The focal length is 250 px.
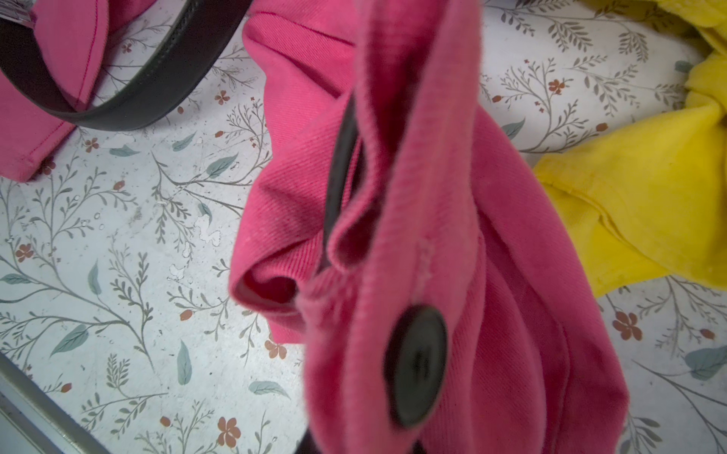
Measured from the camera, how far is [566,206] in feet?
0.601

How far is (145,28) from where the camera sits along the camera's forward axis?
0.884 ft

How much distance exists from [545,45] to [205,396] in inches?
15.52

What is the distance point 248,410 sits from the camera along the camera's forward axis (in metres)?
0.187

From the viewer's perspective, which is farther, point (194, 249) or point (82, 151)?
point (82, 151)

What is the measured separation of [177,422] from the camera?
0.189 metres

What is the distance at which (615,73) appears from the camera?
0.218m

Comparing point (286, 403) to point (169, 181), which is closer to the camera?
point (286, 403)

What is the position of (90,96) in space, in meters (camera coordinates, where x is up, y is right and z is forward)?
(0.118, -0.272, 0.256)

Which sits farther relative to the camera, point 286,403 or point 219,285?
point 219,285

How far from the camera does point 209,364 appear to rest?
0.195 metres

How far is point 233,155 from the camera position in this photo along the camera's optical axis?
0.231 m

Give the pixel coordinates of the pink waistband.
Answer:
(393,196)

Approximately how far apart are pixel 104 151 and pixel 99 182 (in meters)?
0.029

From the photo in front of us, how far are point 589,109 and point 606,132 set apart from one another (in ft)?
0.073

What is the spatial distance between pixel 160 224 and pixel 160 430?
148 mm

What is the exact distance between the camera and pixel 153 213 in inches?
8.83

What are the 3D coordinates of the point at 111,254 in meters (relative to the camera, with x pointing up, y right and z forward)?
(-0.026, -0.216, 0.219)
